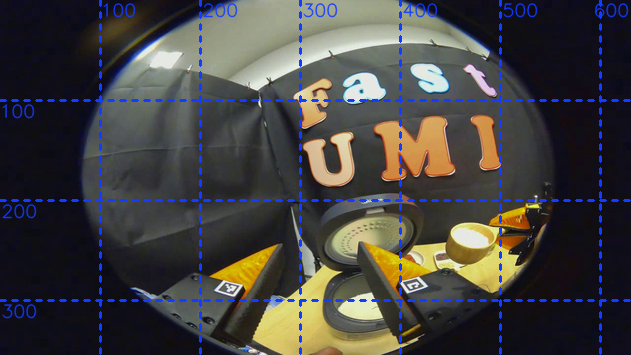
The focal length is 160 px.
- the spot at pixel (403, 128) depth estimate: 60.2 centimeters
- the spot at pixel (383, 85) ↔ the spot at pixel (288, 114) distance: 65.2 centimeters
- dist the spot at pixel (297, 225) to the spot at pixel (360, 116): 94.2 centimeters
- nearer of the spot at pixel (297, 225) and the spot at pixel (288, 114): The spot at pixel (288, 114)
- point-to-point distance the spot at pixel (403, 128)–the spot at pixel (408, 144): 8.8 centimeters
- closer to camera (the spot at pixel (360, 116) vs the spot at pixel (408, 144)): The spot at pixel (408, 144)
